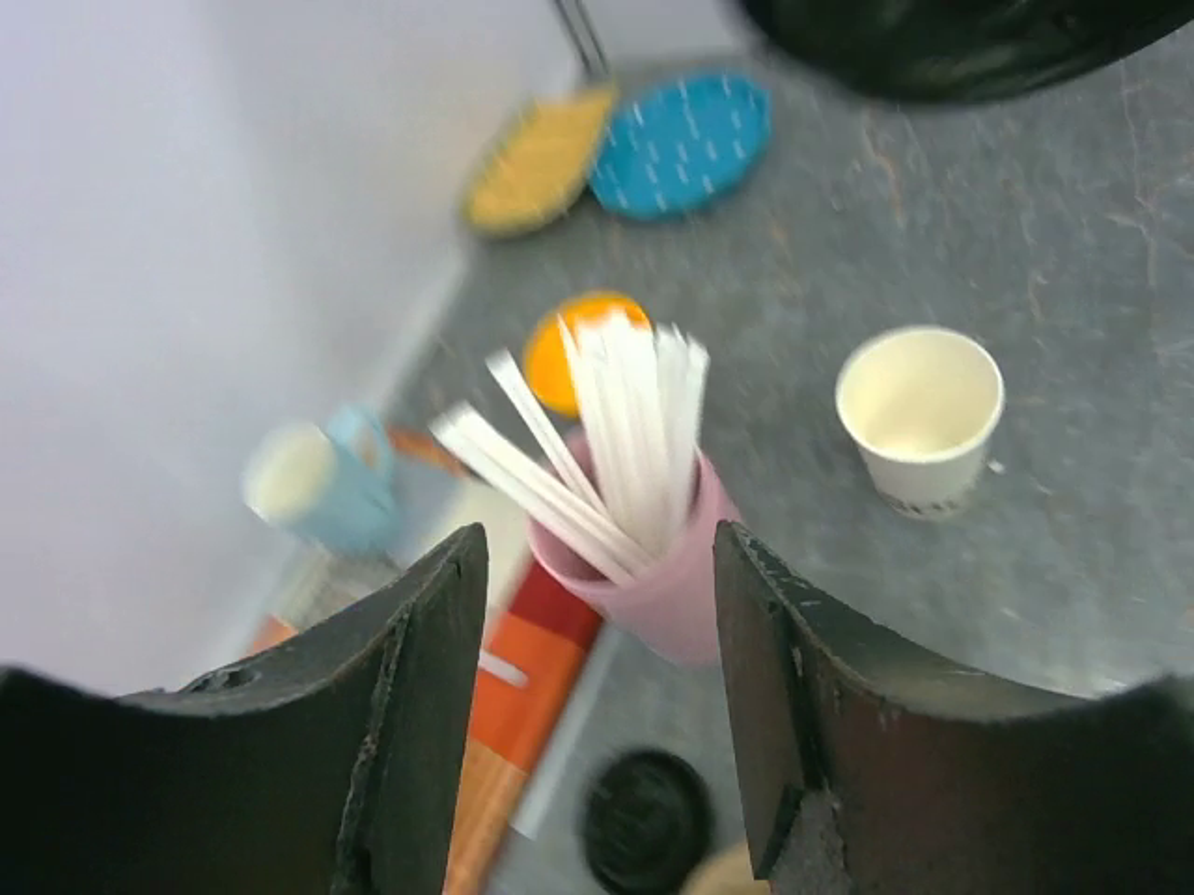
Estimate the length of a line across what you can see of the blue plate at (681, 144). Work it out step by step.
True size ≈ 19.4 cm
Edge pixels: (592, 187), (770, 104)
Apparent size = sqrt((770 - 592)^2 + (187 - 104)^2) = 196 px
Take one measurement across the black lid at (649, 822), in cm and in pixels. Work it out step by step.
True size ≈ 8.1 cm
Edge pixels: (583, 822), (711, 822)
Apparent size = 711 - 583 = 128 px
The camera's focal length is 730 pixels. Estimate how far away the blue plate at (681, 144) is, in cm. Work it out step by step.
Distance = focal length * true size / apparent size = 730 * 19.4 / 196 = 72.3 cm
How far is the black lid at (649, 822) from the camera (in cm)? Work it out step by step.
Distance = focal length * true size / apparent size = 730 * 8.1 / 128 = 46.2 cm
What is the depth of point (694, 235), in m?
0.696
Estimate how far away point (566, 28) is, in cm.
91.0
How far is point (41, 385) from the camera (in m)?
0.524
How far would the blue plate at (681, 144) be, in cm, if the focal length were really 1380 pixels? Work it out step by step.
Distance = focal length * true size / apparent size = 1380 * 19.4 / 196 = 136.6 cm
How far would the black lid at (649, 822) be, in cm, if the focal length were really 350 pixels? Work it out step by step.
Distance = focal length * true size / apparent size = 350 * 8.1 / 128 = 22.1 cm
